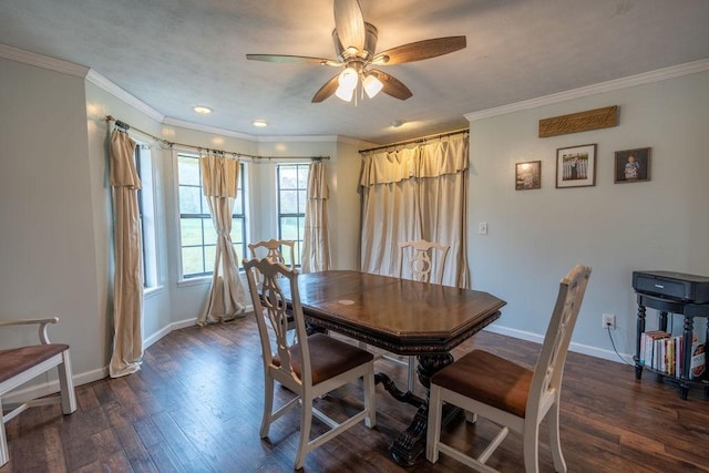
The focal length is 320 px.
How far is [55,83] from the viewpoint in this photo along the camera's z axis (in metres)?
2.20

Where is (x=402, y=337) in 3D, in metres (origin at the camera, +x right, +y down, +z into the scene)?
(0.21, 0.44, 1.40)

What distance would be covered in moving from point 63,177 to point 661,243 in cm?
451

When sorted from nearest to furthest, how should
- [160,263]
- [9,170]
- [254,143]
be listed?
[9,170] < [160,263] < [254,143]

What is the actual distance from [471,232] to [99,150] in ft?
11.5

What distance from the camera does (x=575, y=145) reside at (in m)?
2.82

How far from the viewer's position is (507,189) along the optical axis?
3.23 meters

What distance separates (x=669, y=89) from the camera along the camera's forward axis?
2414mm

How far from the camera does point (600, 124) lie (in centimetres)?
267

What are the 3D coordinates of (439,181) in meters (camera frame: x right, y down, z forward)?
(1.02, -0.67, 3.80)

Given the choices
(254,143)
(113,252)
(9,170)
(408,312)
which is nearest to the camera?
(408,312)

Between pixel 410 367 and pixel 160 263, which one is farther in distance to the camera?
pixel 160 263

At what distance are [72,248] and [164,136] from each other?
1.62 meters

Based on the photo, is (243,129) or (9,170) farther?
(243,129)

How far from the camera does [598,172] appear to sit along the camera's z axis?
2.72 meters

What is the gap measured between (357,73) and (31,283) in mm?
2572

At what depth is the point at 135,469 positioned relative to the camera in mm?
1589

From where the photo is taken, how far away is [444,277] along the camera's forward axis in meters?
3.75

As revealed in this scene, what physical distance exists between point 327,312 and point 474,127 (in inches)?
107

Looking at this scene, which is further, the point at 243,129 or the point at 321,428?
the point at 243,129

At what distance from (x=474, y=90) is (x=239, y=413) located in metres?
3.06

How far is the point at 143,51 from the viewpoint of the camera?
2.06 meters

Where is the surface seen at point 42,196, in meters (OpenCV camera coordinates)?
(-2.14, -0.27, 2.17)
